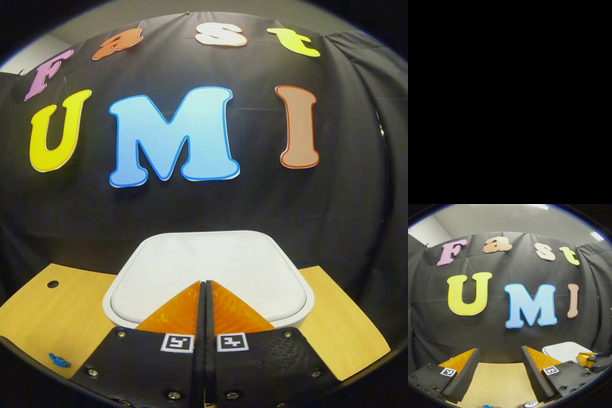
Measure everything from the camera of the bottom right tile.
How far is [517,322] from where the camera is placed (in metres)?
0.595

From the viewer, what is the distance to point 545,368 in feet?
0.215

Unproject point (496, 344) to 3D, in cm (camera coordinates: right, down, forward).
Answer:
(-9.4, 30.9, 58.9)

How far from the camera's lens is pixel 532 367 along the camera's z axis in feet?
0.241

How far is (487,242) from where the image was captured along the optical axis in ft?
2.084

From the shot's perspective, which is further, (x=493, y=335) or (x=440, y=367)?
(x=493, y=335)

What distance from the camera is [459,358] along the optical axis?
0.275 feet

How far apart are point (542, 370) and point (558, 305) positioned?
66.5 centimetres

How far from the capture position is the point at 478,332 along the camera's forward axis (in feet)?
1.908

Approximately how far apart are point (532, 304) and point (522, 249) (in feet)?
1.797

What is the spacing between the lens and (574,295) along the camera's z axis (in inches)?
25.16

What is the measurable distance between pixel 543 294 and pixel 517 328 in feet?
1.079

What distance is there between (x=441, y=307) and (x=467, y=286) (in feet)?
0.940

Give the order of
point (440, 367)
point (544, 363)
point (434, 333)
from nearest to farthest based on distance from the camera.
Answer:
point (440, 367)
point (544, 363)
point (434, 333)

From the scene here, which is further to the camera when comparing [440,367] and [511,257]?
[511,257]

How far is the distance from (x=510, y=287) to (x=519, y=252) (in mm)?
380

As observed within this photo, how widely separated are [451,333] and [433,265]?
0.788m

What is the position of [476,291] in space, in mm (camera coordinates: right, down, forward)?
(-236, -116, 598)

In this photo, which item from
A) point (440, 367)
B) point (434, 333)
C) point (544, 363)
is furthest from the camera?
point (434, 333)

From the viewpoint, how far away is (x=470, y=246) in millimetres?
623

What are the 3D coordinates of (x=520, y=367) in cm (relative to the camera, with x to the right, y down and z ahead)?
(10.2, 53.3, 54.3)

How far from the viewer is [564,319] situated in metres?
0.616

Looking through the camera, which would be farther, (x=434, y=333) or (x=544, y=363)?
(x=434, y=333)
